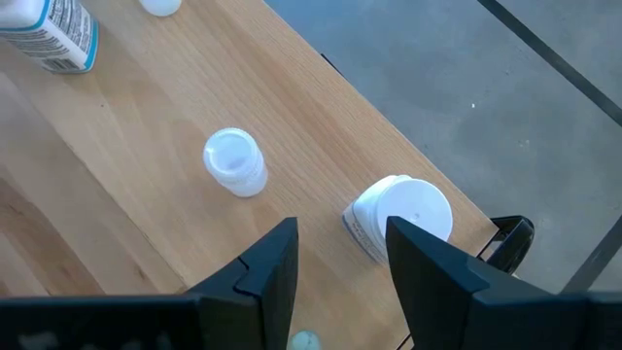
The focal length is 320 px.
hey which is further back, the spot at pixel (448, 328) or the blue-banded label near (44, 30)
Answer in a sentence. The blue-banded label near (44, 30) sits farther back.
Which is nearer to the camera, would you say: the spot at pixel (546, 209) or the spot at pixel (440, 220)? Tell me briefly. Going with the spot at pixel (440, 220).
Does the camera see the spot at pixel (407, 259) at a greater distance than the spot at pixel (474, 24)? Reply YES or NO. NO.
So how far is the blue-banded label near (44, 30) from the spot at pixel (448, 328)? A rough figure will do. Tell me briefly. Just about 28 centimetres.
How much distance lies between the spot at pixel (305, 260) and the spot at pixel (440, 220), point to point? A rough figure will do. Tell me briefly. About 11 centimetres.
